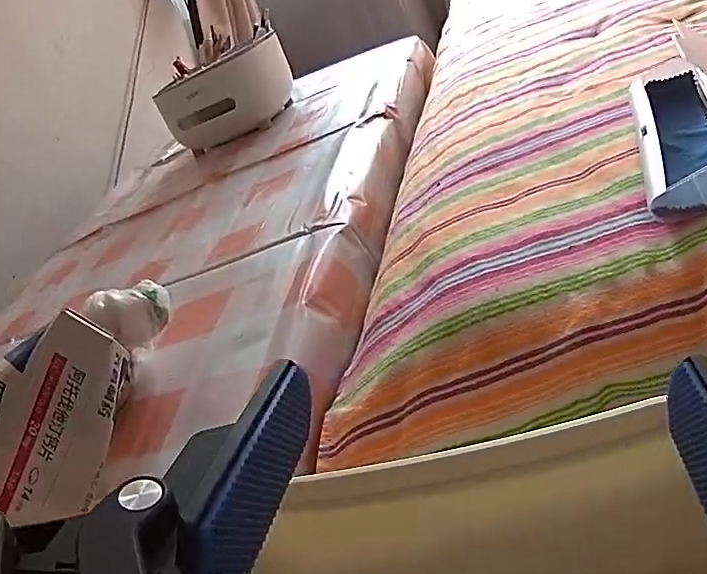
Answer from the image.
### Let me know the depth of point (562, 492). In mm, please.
Roughly 215 millimetres from the viewpoint.

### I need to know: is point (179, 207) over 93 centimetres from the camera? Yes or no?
No

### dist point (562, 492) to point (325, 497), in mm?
I get 94 millimetres.

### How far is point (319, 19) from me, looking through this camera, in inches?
The depth is 82.1 inches.

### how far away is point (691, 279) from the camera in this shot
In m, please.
Maybe 0.250 metres.

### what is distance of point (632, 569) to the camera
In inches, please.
Close to 8.4 inches.

